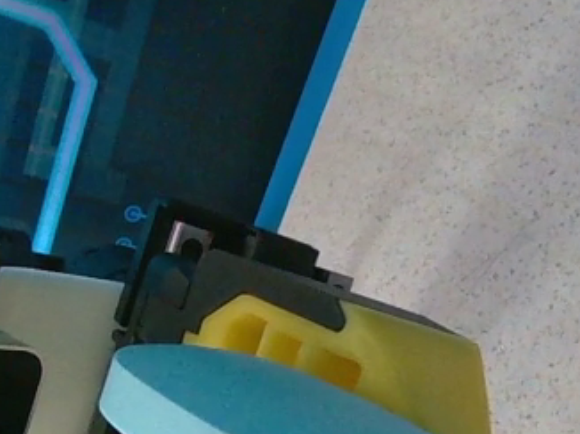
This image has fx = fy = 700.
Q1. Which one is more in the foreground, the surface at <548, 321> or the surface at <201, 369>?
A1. It looks like the surface at <201, 369> is nearer.

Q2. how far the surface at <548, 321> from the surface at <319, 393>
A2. It comes to 35.0 centimetres.

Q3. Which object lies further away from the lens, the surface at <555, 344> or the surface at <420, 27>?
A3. The surface at <420, 27> sits farther back.

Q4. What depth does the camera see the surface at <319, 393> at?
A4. Looks like 10.3 centimetres.

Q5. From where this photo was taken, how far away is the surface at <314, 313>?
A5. The camera is 12.9 centimetres from the surface at <314, 313>.

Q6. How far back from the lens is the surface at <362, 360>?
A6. Close to 11.9 centimetres.

